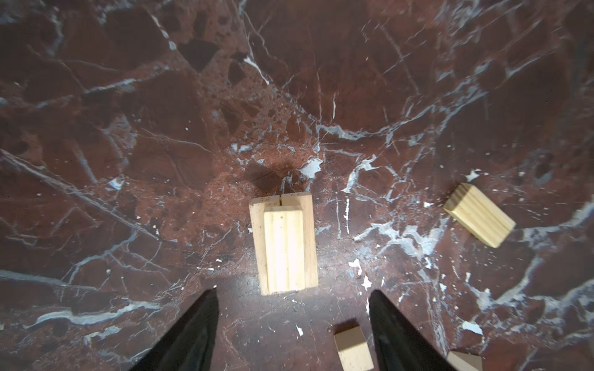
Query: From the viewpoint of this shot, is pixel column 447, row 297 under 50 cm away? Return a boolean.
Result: True
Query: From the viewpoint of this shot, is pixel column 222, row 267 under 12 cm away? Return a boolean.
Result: False
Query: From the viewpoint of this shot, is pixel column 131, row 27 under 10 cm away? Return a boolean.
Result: False
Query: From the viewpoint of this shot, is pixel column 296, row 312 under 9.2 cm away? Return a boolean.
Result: False
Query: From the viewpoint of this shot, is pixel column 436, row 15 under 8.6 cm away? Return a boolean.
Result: False
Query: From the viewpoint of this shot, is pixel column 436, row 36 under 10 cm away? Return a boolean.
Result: False
